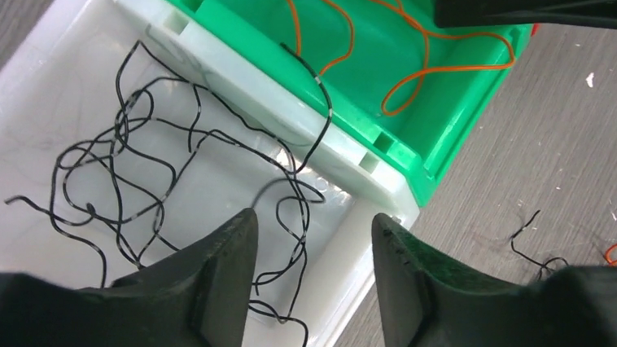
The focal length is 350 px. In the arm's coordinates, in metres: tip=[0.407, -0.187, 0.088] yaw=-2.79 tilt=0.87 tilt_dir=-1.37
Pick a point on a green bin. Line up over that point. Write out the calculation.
Green bin: at (455, 116)
Where the gripper would land: (296, 203)
Error right in the picture ≈ 0.081 m
Error up in the picture ≈ 0.048 m
Picture right, in the arm's axes = (cos(yaw), sin(yaw)) = (cos(-2.79), sin(-2.79)) = (-0.939, -0.344)
Picture up, in the arm's axes = (-sin(yaw), cos(yaw)) = (0.344, -0.939)
Move = error right × picture right + error up × picture up = 0.081 × (-0.939, -0.344) + 0.048 × (0.344, -0.939) = (-0.060, -0.073) m
New position = tip + move = (0.407, -0.187) + (-0.060, -0.073) = (0.347, -0.260) m
Length of the move = √((-0.060)² + (-0.073)²) = 0.094 m
Lined up before moving (within 0.02 m)? 0.094 ≥ 0.02, so no
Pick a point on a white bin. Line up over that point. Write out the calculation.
White bin: at (48, 68)
Where the gripper would land: (296, 203)
Error right in the picture ≈ -0.097 m
Error up in the picture ≈ 0.056 m
Picture right, in the arm's axes = (cos(yaw), sin(yaw)) = (cos(-2.79), sin(-2.79)) = (-0.939, -0.344)
Picture up, in the arm's axes = (-sin(yaw), cos(yaw)) = (0.344, -0.939)
Move = error right × picture right + error up × picture up = -0.097 × (-0.939, -0.344) + 0.056 × (0.344, -0.939) = (0.110, -0.019) m
New position = tip + move = (0.407, -0.187) + (0.110, -0.019) = (0.517, -0.206) m
Length of the move = √(0.110² + (-0.019)²) = 0.112 m
Lined up before moving (within 0.02 m)? 0.112 ≥ 0.02, so no
